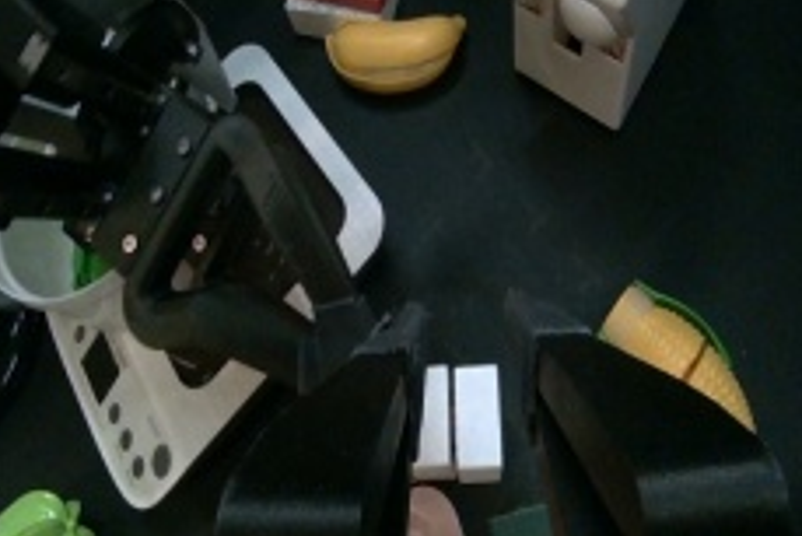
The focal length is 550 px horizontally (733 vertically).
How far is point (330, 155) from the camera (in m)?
0.307
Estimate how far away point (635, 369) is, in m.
0.098
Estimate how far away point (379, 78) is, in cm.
33.9
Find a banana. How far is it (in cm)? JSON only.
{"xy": [408, 50], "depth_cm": 33.3}
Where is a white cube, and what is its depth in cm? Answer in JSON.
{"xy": [478, 425], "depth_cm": 24.3}
